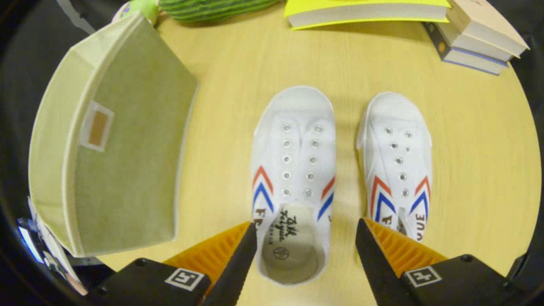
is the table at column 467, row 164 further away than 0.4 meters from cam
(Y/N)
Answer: N.
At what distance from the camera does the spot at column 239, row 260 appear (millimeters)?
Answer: 106 millimeters.
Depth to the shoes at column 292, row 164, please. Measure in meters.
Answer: 0.188 meters.
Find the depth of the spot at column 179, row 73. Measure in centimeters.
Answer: 24.3 centimeters.
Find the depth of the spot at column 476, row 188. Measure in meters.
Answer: 0.186 meters.
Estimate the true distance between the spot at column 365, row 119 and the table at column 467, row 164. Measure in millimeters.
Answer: 187 millimeters.
